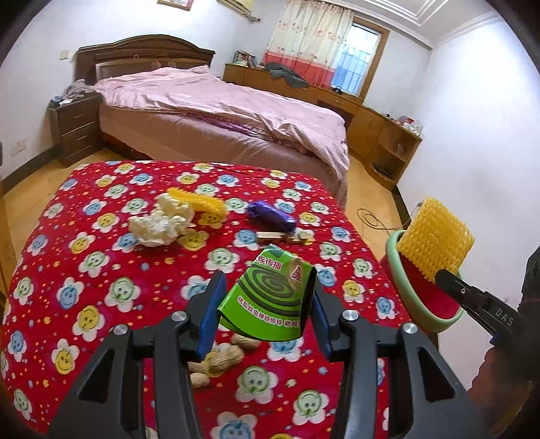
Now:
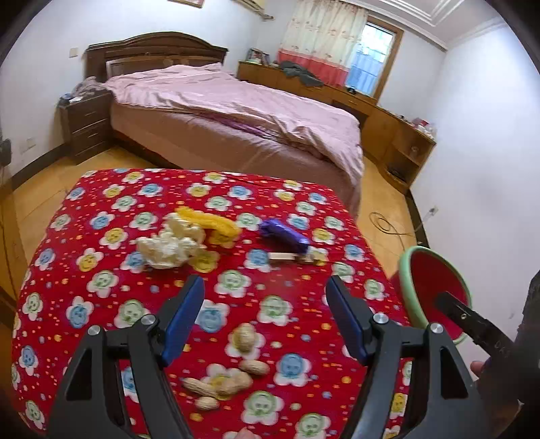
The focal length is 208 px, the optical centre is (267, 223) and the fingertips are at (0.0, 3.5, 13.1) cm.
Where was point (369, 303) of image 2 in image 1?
[358, 280]
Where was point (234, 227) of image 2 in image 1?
[223, 208]
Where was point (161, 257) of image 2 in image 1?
[152, 234]
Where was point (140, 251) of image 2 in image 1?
[132, 231]
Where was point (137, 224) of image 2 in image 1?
[129, 209]
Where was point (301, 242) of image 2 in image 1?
[289, 221]
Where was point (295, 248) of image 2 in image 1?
[283, 228]
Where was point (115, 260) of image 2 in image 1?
[107, 242]
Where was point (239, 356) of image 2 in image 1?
[230, 330]
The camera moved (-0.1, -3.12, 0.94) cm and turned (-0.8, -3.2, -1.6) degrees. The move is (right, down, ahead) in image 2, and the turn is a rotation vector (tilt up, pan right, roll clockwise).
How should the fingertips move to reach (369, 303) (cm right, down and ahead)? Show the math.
Same point in image 1: (358, 280)
Lens distortion: too large to triangulate
Depth ≈ 25.5 cm
Right of the camera ≈ 14.6 cm
Down from the camera ≈ 11.5 cm
From the fingertips = (right, down, depth) − fingertips = (14.6, 11.5, 25.5) − (0.0, 3.5, 13.1) = (14.6, 8.0, 12.4) cm
Between the fingers? no
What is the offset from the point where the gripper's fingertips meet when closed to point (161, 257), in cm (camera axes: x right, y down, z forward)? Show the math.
Same point in image 1: (152, 234)
Lens distortion: too large to triangulate
Depth ≈ 20.5 cm
Right of the camera ≈ -11.7 cm
Down from the camera ≈ 3.7 cm
From the fingertips = (right, down, depth) − fingertips = (-11.7, 3.7, 20.5) − (0.0, 3.5, 13.1) = (-11.7, 0.2, 7.4) cm
Between the fingers? no
